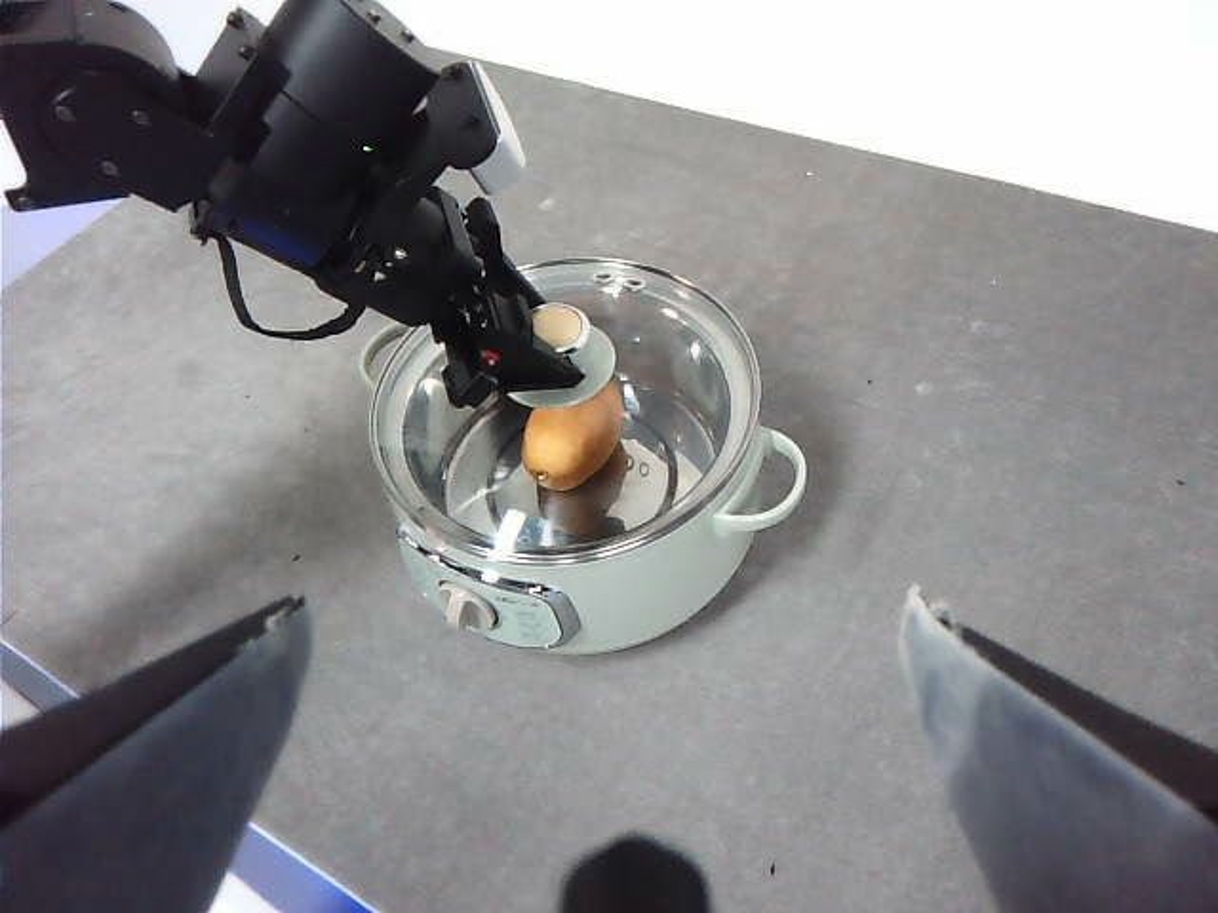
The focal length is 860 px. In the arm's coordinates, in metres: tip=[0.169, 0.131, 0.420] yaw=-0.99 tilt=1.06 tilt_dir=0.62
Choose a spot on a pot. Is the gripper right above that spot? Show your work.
Pot: pixel (628, 581)
Spot straight below the gripper: below the image
Gap right in the image ~ -0.015 m
Gap up in the image ~ 0.185 m
Image right, in the arm's axes = (cos(yaw), sin(yaw)) = (cos(-0.99), sin(-0.99)) = (0.549, -0.836)
Image up, in the arm's axes = (-sin(yaw), cos(yaw)) = (0.836, 0.549)
Move = gap right * image right + gap up * image up = -0.015 * (0.549, -0.836) + 0.185 * (0.836, 0.549) = (0.146, 0.114) m
New position = tip + move = (0.169, 0.131) + (0.146, 0.114) = (0.315, 0.245) m
Distance to move = sqrt(0.146**2 + 0.114**2) = 0.185 m
Lined up (within 0.02 m)? 0.185 >= 0.02, so no
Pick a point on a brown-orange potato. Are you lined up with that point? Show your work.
Brown-orange potato: pixel (573, 438)
Spot straight below the gripper: below the image
Gap right in the image ~ -0.051 m
Gap up in the image ~ 0.289 m
Image right, in the arm's axes = (cos(yaw), sin(yaw)) = (cos(-0.99), sin(-0.99)) = (0.549, -0.836)
Image up, in the arm's axes = (-sin(yaw), cos(yaw)) = (0.836, 0.549)
Move = gap right * image right + gap up * image up = -0.051 * (0.549, -0.836) + 0.289 * (0.836, 0.549) = (0.214, 0.201) m
New position = tip + move = (0.169, 0.131) + (0.214, 0.201) = (0.383, 0.332) m
Distance to move = sqrt(0.214**2 + 0.201**2) = 0.294 m
Lined up (within 0.02 m)? 0.294 >= 0.02, so no
